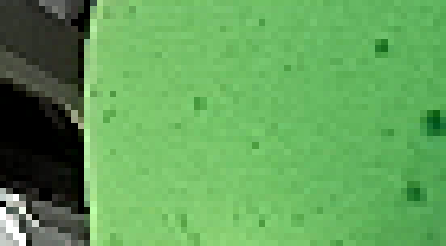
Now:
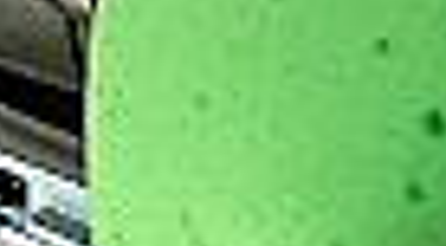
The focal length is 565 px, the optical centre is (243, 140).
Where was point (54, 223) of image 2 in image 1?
out of view
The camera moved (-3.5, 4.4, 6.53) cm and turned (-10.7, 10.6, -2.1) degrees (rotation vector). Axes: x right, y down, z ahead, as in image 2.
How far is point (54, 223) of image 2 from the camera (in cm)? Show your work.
In image 1: out of view, so can't triangulate
Depth by eye ≈ 40.5 cm
